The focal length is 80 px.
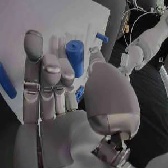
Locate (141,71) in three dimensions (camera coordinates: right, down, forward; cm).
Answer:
(155.7, -20.1, 172.9)

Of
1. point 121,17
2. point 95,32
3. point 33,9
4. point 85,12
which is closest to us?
point 33,9

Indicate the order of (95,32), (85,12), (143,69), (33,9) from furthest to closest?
(143,69) → (95,32) → (85,12) → (33,9)

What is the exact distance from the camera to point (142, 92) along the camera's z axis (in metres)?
1.289

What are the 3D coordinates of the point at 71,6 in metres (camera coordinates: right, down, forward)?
(-0.022, -0.116, 0.110)

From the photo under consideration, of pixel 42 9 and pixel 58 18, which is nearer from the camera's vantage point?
pixel 42 9

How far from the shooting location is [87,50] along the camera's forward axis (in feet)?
0.792

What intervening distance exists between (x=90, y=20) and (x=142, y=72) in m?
2.220

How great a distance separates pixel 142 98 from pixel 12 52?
65.73 inches

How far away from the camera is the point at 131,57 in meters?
0.299

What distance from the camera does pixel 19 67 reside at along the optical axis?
9.0cm

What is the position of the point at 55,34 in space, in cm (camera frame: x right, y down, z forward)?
(-5.1, -7.1, 11.8)

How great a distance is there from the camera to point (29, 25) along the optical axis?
0.236 feet

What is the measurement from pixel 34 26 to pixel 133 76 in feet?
6.051

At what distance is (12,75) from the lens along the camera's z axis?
0.279ft

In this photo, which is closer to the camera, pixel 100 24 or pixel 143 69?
pixel 100 24

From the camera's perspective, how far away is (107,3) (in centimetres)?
20.4

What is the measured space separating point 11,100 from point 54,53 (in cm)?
11.4

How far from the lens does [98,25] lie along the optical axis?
22.2 cm

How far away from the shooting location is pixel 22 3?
0.160ft

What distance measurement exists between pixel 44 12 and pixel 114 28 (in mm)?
481

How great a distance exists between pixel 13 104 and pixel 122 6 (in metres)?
0.691

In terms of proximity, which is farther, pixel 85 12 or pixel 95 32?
pixel 95 32
